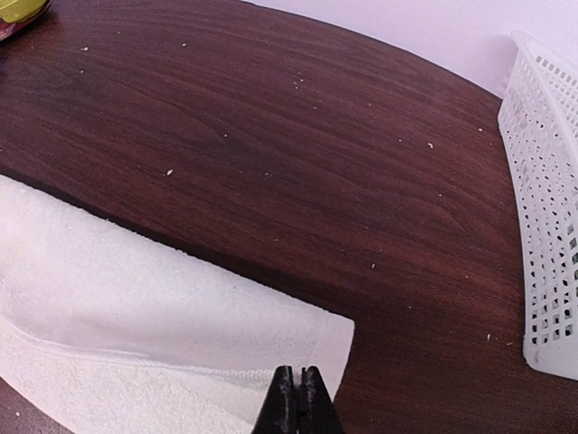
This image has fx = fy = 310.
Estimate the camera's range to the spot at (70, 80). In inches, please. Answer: ~10.0 inches.
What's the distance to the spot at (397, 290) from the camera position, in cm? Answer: ~19.2 centimeters.
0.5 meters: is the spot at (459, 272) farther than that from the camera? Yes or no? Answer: No.
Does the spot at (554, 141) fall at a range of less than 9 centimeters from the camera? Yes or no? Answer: No.
